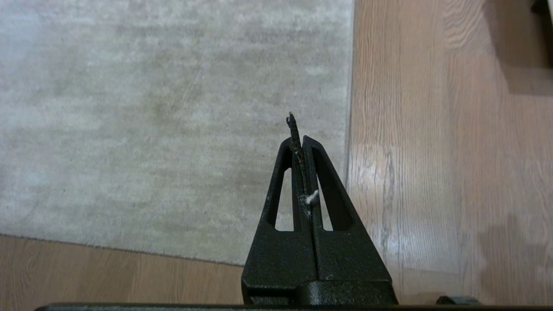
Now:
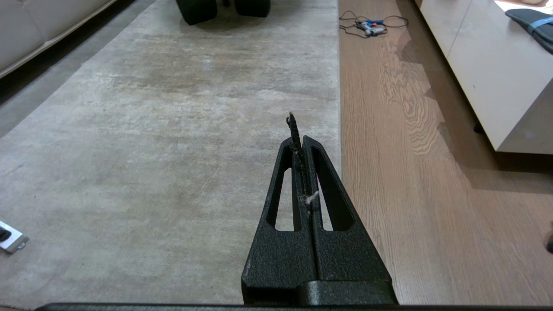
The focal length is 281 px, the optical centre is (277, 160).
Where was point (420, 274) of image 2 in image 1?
[429, 196]
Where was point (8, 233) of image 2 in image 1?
out of view
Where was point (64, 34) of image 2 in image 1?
out of view
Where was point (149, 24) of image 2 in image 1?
out of view
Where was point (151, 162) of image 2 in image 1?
[117, 63]
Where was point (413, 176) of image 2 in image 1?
[439, 78]
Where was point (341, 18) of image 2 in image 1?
out of view
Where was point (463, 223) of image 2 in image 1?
[489, 138]
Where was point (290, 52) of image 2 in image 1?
out of view
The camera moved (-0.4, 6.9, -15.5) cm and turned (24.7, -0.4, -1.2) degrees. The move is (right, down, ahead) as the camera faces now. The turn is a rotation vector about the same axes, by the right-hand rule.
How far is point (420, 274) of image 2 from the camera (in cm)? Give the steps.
In image 1: (429, 196)
Lens distortion: small
Corrected for the turn = (429, 196) rotated by (-24.7, 0.4, 1.2) degrees = (456, 340)
Shift in y = 340 - 274 = 66 px
Pixels from centre = 340 - 160 = 180 px
Depth = (focal length * move down - pixels from centre * move ahead) / shift = (281 * 6.9 - 180 * (-15.5)) / 66 = (1938.9 - (-2790)) / 66 = 4728.9 / 66 = 71.6 cm
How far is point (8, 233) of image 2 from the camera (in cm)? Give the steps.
In image 1: out of view, so can't triangulate
Depth by eye: about 83.3 cm
